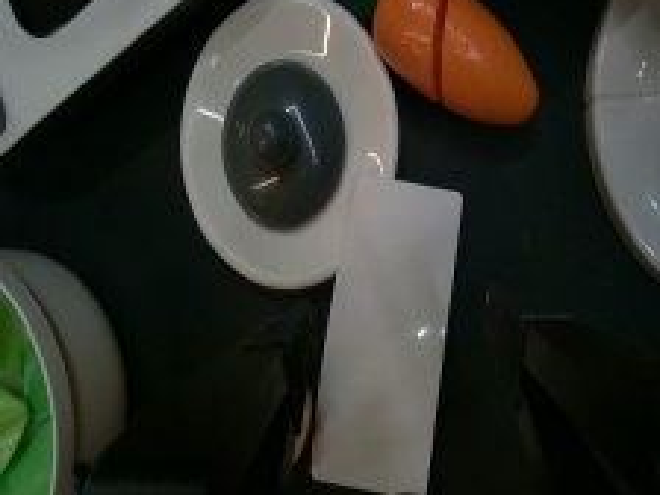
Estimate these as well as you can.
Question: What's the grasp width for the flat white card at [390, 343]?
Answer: Edge to edge, the flat white card at [390, 343] spans 5.2 cm.

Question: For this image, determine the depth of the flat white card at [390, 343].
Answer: The depth of the flat white card at [390, 343] is 21.0 cm.

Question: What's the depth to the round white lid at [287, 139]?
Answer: The depth of the round white lid at [287, 139] is 20.3 cm.

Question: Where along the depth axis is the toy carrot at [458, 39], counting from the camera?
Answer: In this image, the depth of the toy carrot at [458, 39] is roughly 18.6 cm.

